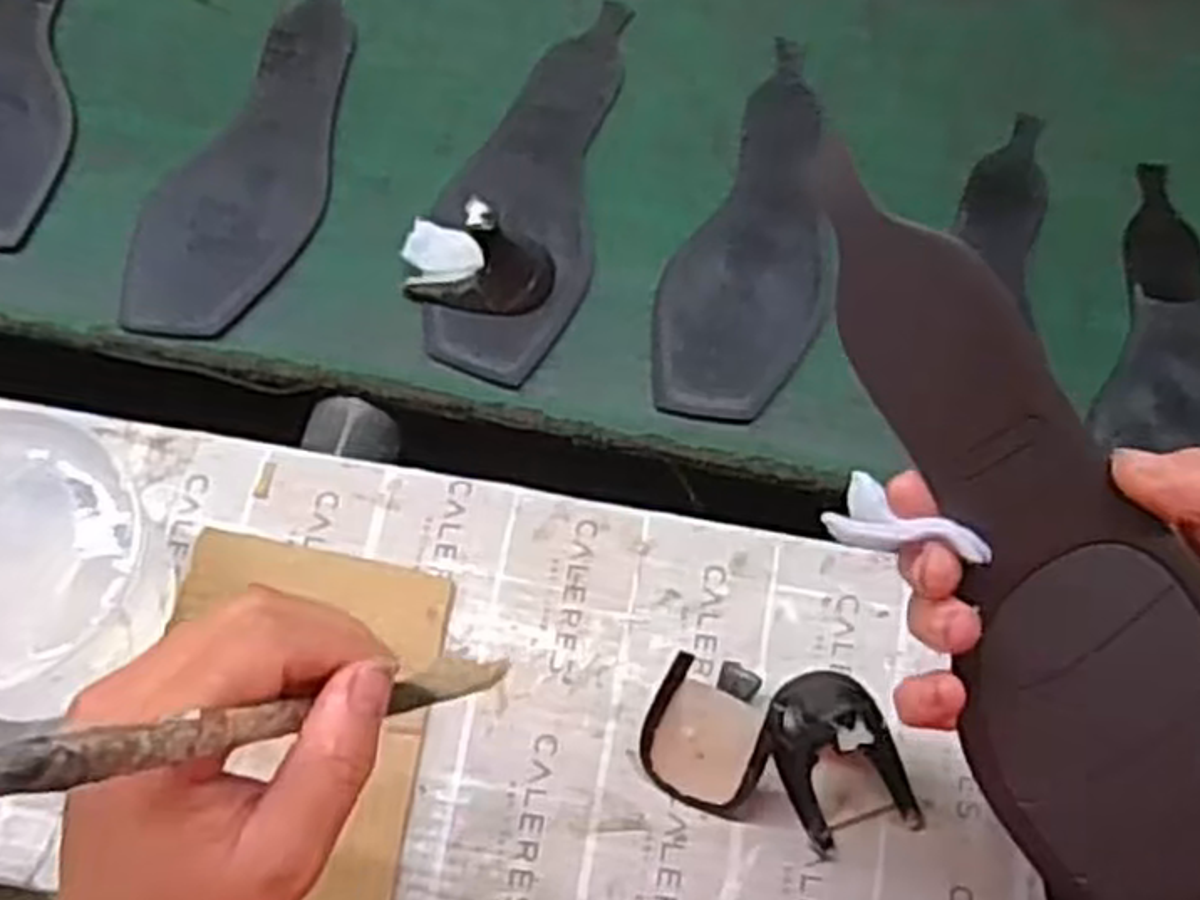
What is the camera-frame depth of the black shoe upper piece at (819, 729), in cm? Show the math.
Edges: (774, 693), (833, 847)
True size across the line of sight ≈ 6.5 cm
Size in pixels = √((833 - 774)² + (847 - 693)²) = 165 px
Focal length ≈ 1190 px
Distance from the camera = focal length · true size / size in pixels = 1190 · 6.5 / 165 = 46.9 cm
